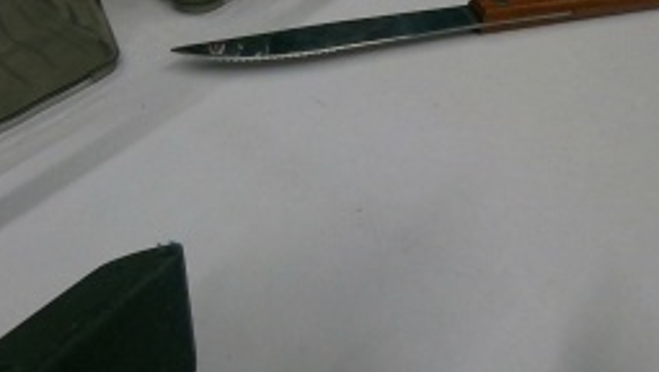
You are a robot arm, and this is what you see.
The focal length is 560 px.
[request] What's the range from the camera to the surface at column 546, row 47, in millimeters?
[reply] 205
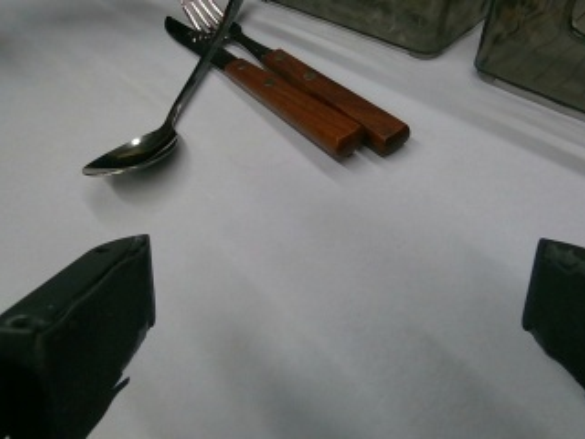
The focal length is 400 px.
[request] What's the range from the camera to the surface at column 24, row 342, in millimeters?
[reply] 51
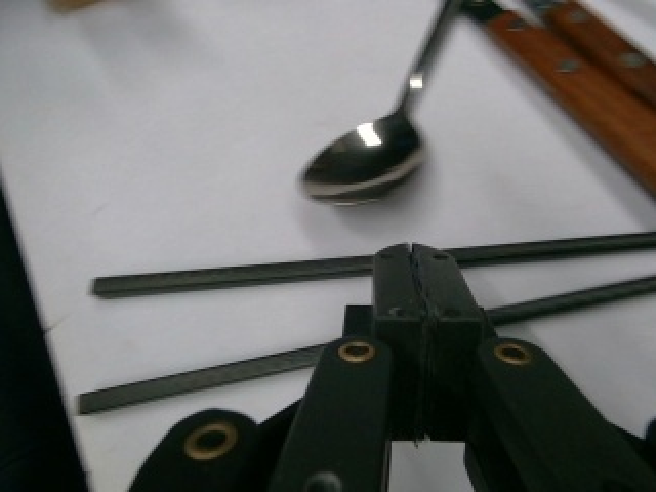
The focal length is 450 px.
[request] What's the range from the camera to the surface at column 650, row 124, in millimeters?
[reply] 122
